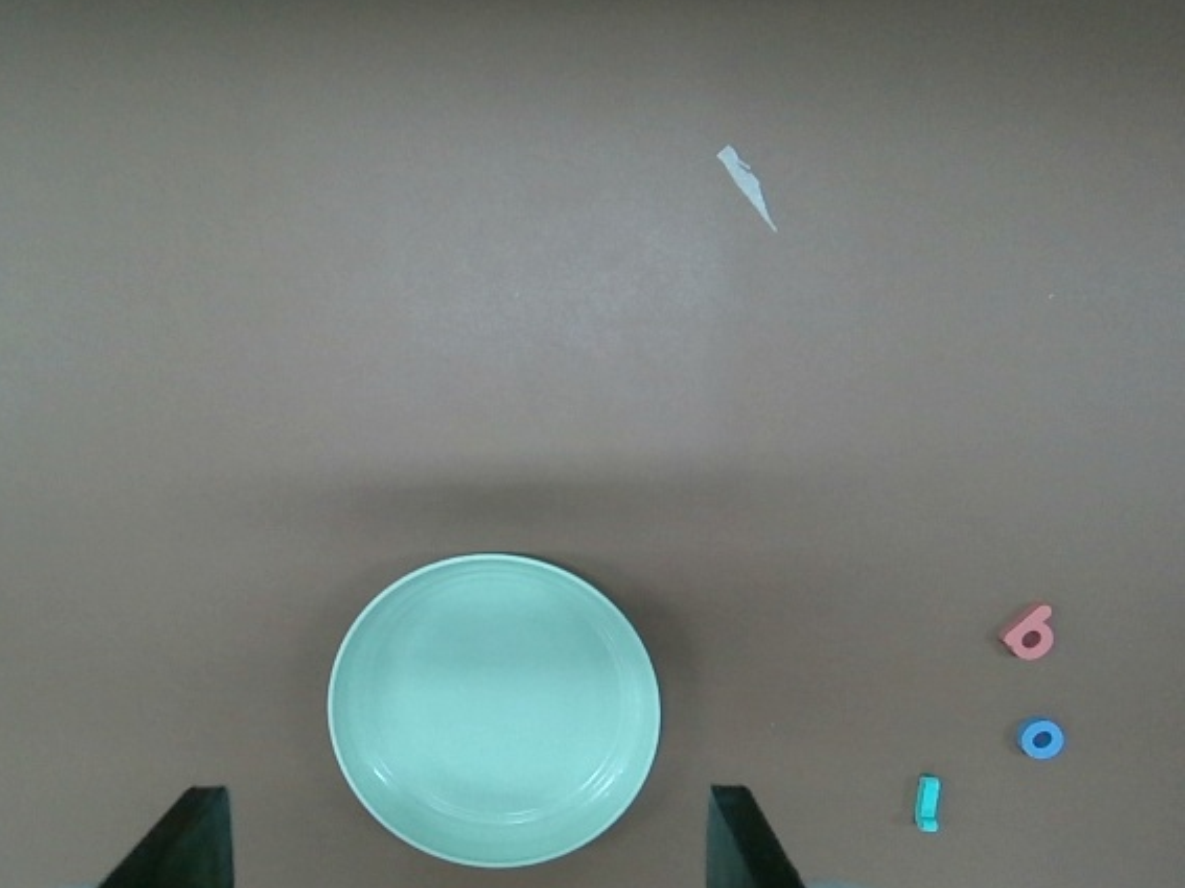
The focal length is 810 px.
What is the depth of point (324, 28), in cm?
44.7
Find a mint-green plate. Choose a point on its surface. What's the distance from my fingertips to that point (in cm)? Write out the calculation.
Where the fingertips would meet: pixel (471, 804), depth ≈ 16.4 cm
Mint-green plate: pixel (496, 698), depth ≈ 50.0 cm
Forward = object depth − fingertip depth = 50.0 − 16.4 = 33.6 cm
Right of the fingertips ≈ -0.6 cm
Down from the fingertips ≈ 6.2 cm
Straight-line distance = √(forward² + right² + down²) = √(33.6² + (-0.6)² + 6.2²) = 34.2 cm
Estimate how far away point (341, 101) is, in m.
0.453
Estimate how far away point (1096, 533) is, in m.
0.472
